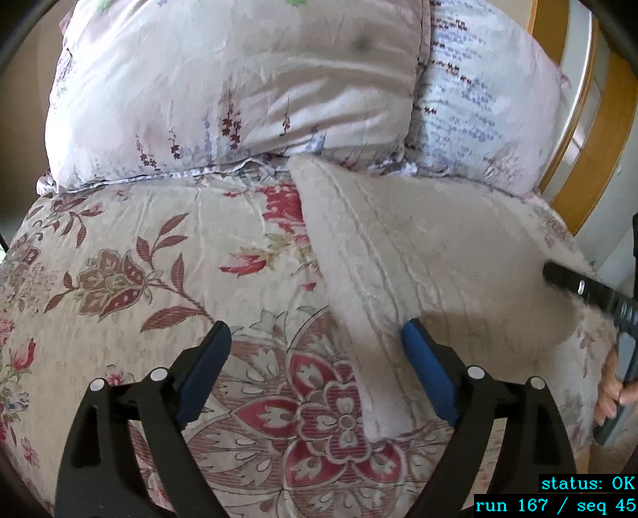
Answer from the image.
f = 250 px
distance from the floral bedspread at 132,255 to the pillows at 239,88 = 18.3 centimeters
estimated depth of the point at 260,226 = 21.3 centimeters
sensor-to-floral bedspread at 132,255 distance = 16.9 centimeters
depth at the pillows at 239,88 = 18.2 centimeters
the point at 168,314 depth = 14.4 centimeters
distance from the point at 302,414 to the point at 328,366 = 3.4 centimeters
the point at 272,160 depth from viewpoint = 27.2 centimeters
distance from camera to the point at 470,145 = 31.1 centimeters
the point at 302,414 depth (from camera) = 11.8 centimeters
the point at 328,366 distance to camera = 13.9 centimeters
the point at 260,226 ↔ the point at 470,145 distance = 35.4 centimeters
